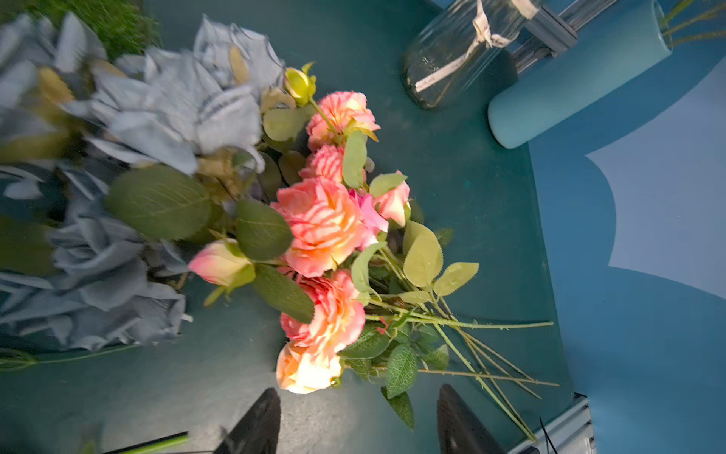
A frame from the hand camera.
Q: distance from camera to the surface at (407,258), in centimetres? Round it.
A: 25
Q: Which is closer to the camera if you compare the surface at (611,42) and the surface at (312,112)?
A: surface at (312,112)
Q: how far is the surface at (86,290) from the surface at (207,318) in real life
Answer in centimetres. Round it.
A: 9
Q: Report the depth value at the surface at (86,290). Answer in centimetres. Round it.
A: 14
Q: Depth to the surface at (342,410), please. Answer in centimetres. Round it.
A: 27
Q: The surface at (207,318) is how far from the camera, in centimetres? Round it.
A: 22
